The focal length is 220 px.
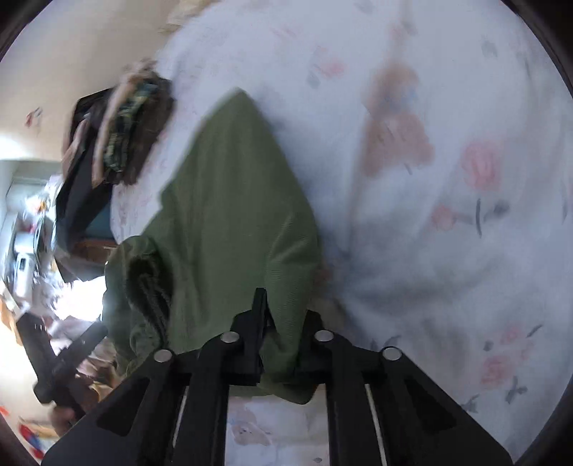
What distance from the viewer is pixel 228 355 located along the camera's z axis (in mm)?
70

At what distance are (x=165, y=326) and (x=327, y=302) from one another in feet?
0.639

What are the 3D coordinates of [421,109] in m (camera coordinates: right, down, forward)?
(0.074, -0.067, 0.081)

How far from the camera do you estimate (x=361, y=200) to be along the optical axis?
0.108 m

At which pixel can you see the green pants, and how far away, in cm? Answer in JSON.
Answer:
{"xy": [233, 214], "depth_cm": 15.5}

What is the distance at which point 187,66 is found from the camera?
0.327 metres

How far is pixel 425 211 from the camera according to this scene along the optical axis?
0.274 feet

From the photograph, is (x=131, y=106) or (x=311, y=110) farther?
(x=131, y=106)

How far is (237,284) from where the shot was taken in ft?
0.493

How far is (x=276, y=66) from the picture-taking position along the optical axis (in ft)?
0.505

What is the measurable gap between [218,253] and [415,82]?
0.583 ft

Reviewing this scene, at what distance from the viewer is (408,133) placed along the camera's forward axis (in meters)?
0.088

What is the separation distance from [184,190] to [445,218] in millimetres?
223

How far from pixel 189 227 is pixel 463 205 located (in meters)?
0.214

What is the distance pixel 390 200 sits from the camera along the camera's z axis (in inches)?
3.78

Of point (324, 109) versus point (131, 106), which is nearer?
point (324, 109)

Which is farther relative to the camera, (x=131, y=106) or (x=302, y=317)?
(x=131, y=106)

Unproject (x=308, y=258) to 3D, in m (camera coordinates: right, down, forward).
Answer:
(0.014, 0.009, 0.104)
